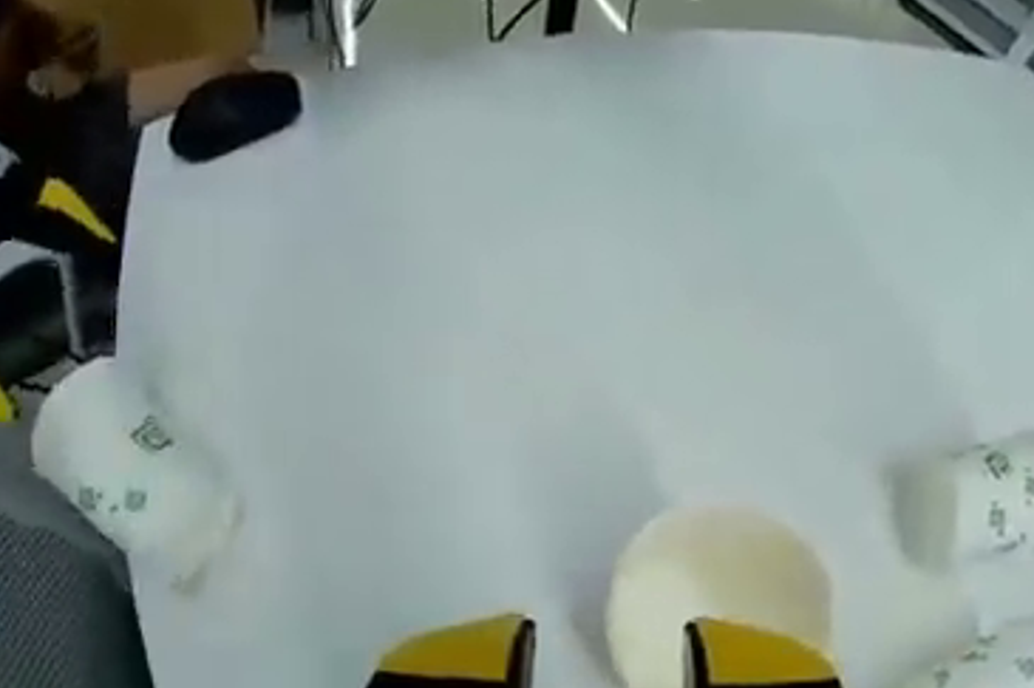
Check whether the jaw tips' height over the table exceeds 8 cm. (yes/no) yes
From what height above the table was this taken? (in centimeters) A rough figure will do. The camera is at 26 cm.
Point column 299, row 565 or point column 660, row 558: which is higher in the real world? Point column 660, row 558 is higher.
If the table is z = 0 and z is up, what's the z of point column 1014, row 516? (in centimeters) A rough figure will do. Its height is 6 cm.
